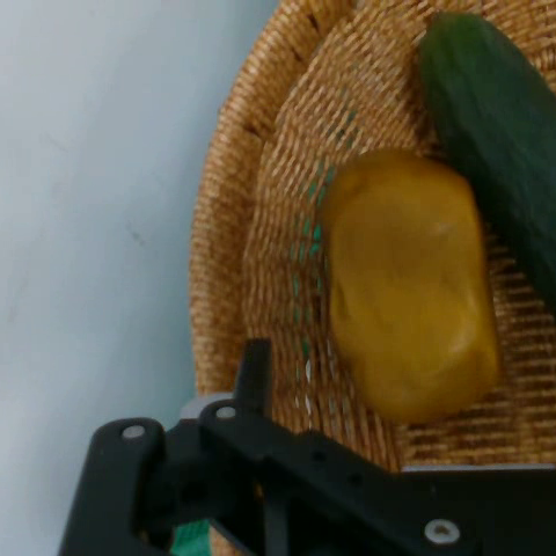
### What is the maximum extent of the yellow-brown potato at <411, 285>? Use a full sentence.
Tip to tip, the yellow-brown potato at <411, 285> measures about 9.0 cm.

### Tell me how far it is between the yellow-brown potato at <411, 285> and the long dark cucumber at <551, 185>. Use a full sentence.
A string stretched from the yellow-brown potato at <411, 285> to the long dark cucumber at <551, 185> would measure 5.1 cm.

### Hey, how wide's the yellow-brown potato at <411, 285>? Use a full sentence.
A gripper closing on the yellow-brown potato at <411, 285> needs an opening of about 4.8 cm.

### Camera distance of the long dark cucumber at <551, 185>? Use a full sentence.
The distance from the camera to the long dark cucumber at <551, 185> comes out to 20.9 cm.

